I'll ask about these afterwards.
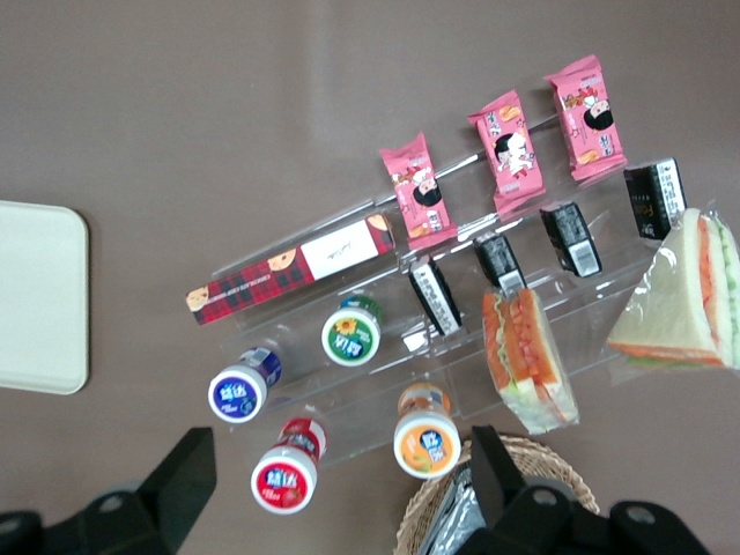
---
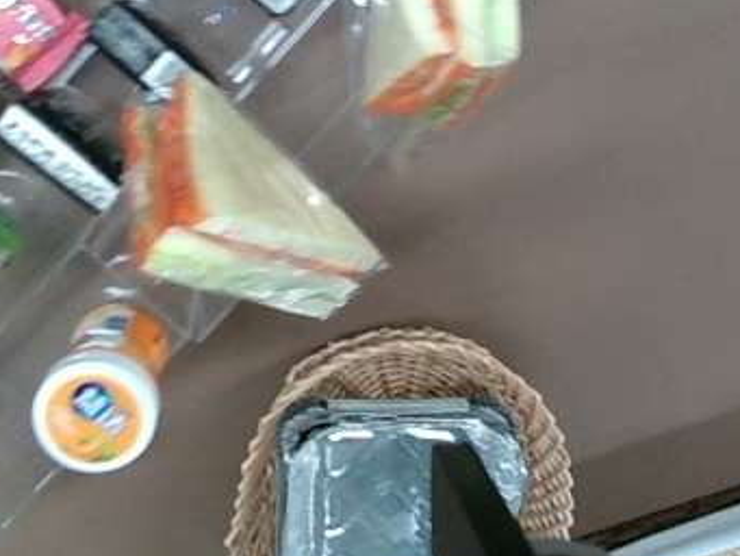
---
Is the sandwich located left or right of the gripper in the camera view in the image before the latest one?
right
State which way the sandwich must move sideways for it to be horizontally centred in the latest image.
right
